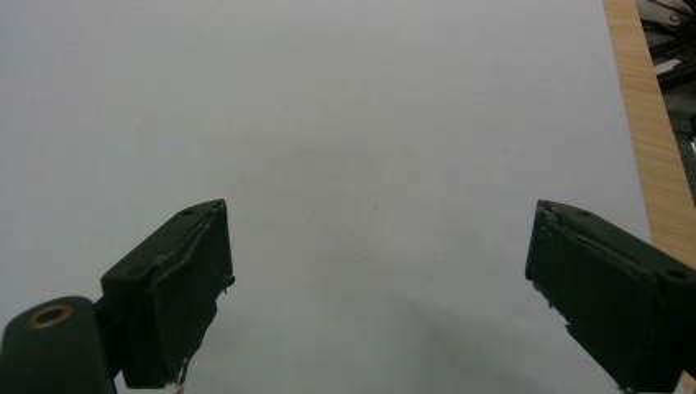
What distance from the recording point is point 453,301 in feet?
0.457

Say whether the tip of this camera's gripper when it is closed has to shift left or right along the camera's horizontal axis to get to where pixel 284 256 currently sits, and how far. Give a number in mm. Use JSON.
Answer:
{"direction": "left", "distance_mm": 35}

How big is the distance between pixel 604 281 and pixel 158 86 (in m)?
0.219

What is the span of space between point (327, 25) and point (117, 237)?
180mm

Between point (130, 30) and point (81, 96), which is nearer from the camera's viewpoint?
point (81, 96)

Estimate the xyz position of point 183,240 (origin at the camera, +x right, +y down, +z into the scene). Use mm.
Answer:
(-33, 9, 72)

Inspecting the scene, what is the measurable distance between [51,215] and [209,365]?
9.9cm

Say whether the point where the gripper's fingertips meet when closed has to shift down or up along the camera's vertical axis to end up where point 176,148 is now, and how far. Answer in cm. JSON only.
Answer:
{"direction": "up", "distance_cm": 3.0}

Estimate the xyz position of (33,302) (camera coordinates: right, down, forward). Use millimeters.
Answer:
(-117, 40, 133)

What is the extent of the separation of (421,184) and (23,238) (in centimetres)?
17.2

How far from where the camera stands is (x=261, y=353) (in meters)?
0.126

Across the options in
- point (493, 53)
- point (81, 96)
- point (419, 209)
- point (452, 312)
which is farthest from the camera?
point (493, 53)

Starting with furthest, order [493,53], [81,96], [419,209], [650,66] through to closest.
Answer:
1. [650,66]
2. [493,53]
3. [81,96]
4. [419,209]

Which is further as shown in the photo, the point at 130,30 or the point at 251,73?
the point at 130,30

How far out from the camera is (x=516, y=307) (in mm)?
139

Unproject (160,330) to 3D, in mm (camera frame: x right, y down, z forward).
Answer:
(-33, 23, 62)

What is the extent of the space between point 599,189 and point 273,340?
0.537ft

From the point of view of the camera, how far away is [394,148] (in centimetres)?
18.1

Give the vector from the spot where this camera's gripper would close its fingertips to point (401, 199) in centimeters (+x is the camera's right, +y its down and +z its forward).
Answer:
(1.6, -0.5, 5.2)

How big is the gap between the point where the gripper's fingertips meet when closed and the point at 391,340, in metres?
0.050

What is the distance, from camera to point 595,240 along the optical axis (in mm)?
74

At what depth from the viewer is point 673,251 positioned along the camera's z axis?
0.540 feet

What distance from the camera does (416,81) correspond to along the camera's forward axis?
0.209m

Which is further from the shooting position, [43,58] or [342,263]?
[43,58]

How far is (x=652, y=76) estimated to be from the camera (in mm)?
243

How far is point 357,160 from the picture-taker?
0.577ft

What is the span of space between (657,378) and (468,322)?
0.074 metres
